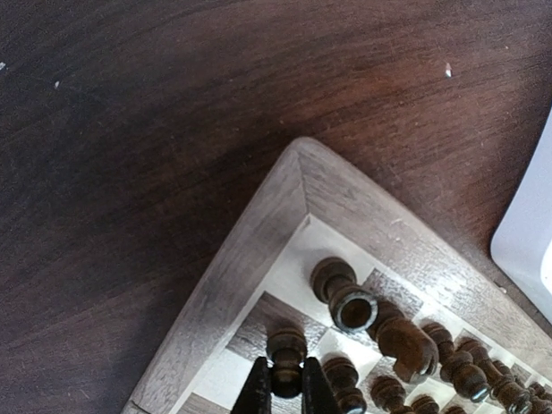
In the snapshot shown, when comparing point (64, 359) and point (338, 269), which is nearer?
point (338, 269)

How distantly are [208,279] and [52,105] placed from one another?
121mm

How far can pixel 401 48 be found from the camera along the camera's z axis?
125mm

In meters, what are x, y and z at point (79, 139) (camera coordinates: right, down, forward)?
(-0.096, -0.034, 0.124)

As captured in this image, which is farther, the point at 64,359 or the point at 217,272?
the point at 64,359

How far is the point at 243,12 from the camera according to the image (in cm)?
12.1

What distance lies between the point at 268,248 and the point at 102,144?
0.093 meters

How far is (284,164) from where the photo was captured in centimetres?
10.4

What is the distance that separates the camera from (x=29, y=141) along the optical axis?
4.81 inches

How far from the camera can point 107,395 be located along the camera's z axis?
0.139m

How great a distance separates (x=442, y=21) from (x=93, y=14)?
0.184 meters

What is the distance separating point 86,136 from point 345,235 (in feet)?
0.415

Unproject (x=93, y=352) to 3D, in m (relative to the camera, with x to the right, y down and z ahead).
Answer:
(-0.104, 0.081, 0.136)

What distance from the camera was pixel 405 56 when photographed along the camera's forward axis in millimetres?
125

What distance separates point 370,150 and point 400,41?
5.9 centimetres

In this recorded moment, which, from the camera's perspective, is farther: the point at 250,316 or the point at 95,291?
the point at 95,291

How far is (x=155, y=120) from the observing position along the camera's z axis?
0.409ft

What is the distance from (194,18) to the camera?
120 mm

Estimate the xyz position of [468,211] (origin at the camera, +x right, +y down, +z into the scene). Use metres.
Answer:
(0.100, 0.002, 0.135)

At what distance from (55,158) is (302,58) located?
0.130 meters

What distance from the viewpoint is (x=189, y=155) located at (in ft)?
0.416
